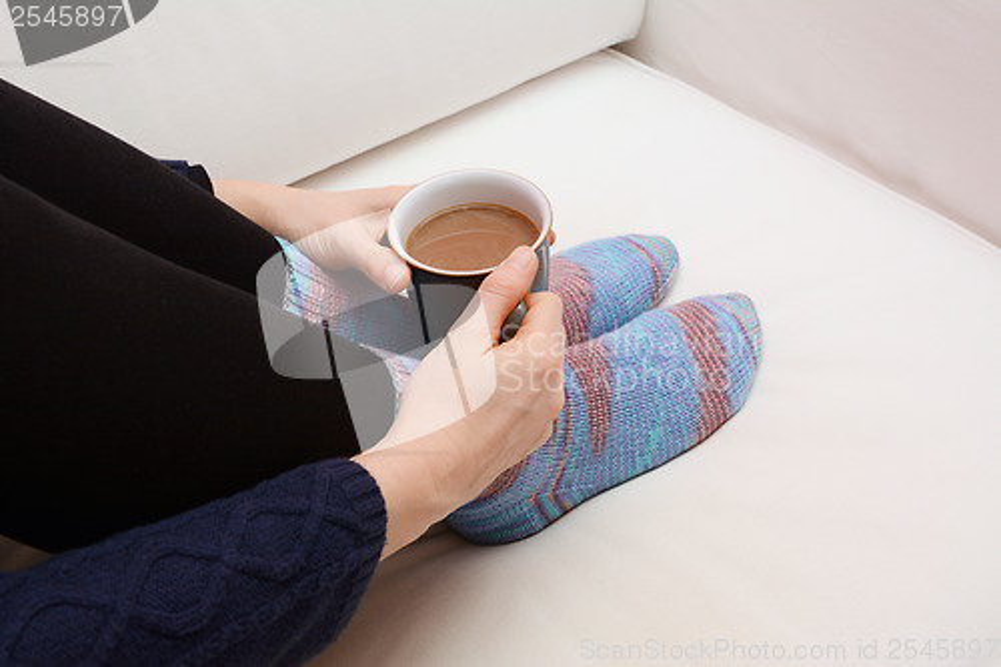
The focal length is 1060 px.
Operator: From this photo, how wide is the striped sock seen at (625, 411)?
(A) 8 inches
(B) 3 inches
(C) 5 inches
(D) 4 inches
Robot: (D) 4 inches
Operator: From this photo, how wide is the hot coffee in mug?
(A) 3 inches
(B) 2 inches
(C) 5 inches
(D) 1 inch
Robot: (A) 3 inches
Operator: I'd like the real length of the striped sock seen at (625, 411), please.
(A) 10 inches
(B) 4 inches
(C) 3 inches
(D) 7 inches
Robot: (A) 10 inches
